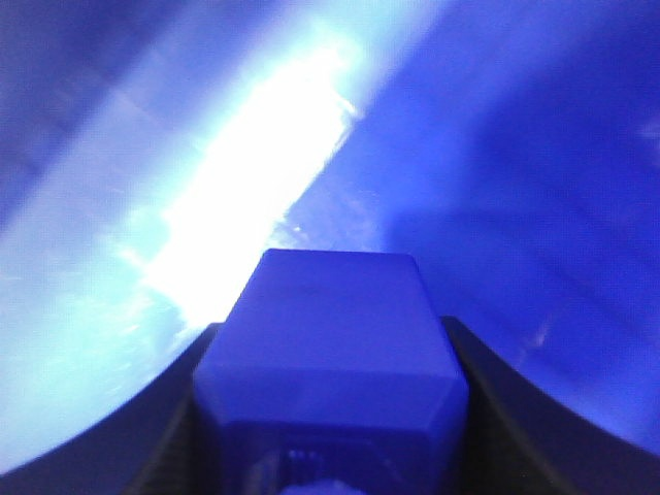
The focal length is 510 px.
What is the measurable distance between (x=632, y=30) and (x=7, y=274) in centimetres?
30.6

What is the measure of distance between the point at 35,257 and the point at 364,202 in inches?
6.03

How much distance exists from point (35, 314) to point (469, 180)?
0.206 metres

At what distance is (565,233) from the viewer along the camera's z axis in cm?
22.4

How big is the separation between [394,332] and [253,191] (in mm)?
152

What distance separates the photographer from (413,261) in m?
0.141

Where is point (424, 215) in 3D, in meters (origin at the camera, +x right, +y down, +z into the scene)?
(0.041, -0.007, 0.223)

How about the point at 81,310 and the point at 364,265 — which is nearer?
the point at 364,265

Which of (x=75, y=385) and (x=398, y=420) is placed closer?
(x=398, y=420)

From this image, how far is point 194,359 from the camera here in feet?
0.313

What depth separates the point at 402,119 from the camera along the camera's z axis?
232 millimetres

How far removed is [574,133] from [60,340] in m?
0.247

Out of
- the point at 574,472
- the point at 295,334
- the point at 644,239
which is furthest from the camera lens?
the point at 644,239

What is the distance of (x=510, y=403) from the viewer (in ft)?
0.258

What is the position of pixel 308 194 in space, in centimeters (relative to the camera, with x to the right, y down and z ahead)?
(-0.9, -1.6, 22.1)

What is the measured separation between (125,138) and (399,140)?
0.128 metres

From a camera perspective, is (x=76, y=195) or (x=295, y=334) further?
(x=76, y=195)

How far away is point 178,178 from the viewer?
0.778 feet

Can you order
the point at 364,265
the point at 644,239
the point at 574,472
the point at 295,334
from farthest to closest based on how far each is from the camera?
the point at 644,239
the point at 364,265
the point at 295,334
the point at 574,472

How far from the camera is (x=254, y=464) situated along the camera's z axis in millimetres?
77

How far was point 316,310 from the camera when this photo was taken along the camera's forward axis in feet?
0.338

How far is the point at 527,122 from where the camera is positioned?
224mm

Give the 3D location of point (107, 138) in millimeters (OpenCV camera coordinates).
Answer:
(-105, -44, 241)
